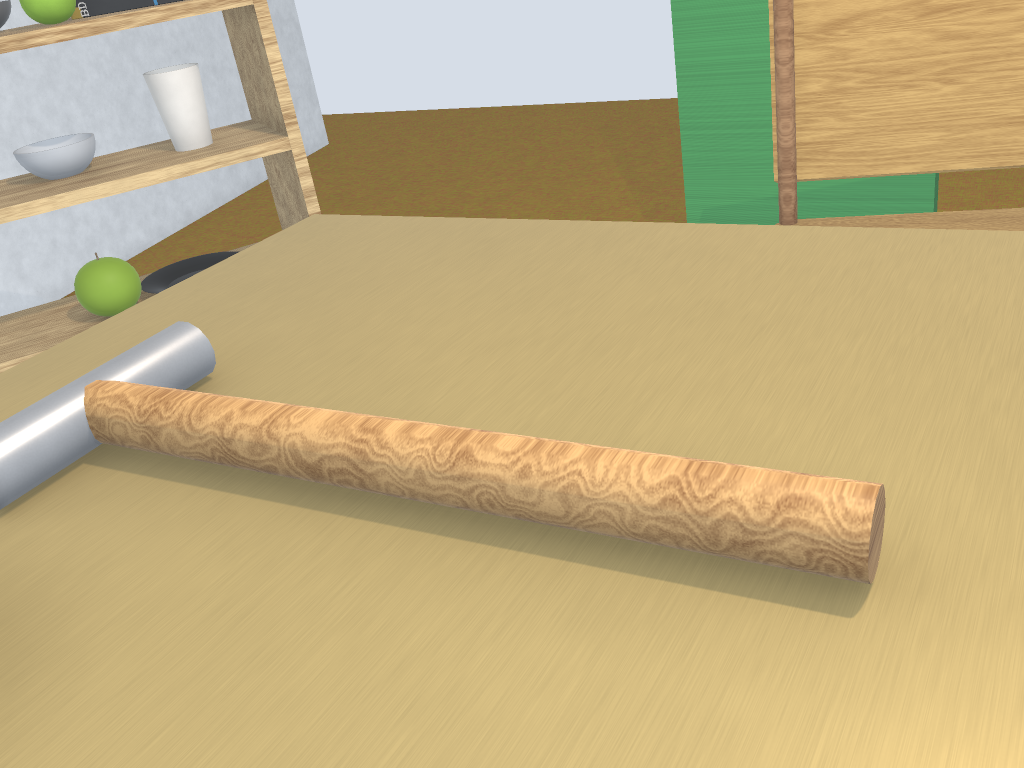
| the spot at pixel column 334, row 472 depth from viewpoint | 303 mm |
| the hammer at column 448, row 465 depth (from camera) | 281 mm |
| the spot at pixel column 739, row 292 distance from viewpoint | 412 mm |
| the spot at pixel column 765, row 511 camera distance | 236 mm |
